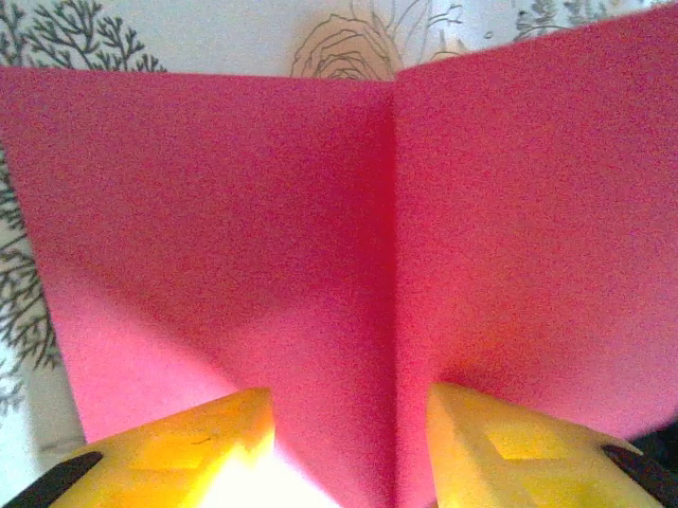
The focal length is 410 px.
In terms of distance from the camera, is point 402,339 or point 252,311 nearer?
point 252,311

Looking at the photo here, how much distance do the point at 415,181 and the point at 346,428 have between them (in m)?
0.07

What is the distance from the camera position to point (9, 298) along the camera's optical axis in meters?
0.07

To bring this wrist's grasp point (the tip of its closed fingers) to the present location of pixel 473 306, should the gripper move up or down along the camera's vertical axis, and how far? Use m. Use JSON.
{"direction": "up", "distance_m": 0.022}

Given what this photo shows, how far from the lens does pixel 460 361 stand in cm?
10.1

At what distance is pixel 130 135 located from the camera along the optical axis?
0.07 metres

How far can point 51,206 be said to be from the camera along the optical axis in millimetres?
67

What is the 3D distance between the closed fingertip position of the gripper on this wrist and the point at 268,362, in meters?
0.02

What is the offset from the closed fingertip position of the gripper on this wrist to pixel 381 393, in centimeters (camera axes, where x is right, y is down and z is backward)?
(0.9, 0.5, -2.4)

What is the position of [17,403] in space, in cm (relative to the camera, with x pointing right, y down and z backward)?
(-5.7, 2.6, -7.1)

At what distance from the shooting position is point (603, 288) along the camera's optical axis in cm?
8.2

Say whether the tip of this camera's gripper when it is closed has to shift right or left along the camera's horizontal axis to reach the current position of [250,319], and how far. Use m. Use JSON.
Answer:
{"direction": "left", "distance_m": 0.022}

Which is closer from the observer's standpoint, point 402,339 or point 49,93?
point 49,93

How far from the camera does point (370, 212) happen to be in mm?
100

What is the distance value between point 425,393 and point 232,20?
0.325 ft

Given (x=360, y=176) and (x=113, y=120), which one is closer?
(x=113, y=120)

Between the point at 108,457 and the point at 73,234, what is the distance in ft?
0.12

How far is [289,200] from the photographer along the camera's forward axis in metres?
0.09

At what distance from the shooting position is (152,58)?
2.83 inches

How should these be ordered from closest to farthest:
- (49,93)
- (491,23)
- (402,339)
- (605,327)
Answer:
(49,93) < (605,327) < (402,339) < (491,23)

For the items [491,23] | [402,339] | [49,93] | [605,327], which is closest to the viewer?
[49,93]

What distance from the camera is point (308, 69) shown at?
94 mm

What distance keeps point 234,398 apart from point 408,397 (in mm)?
55

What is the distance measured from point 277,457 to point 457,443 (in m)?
0.05

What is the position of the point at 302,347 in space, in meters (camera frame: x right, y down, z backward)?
(-0.010, 0.022, -0.099)

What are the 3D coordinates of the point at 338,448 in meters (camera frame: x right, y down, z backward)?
(-0.001, 0.054, -0.115)

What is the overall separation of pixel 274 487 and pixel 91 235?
78 mm
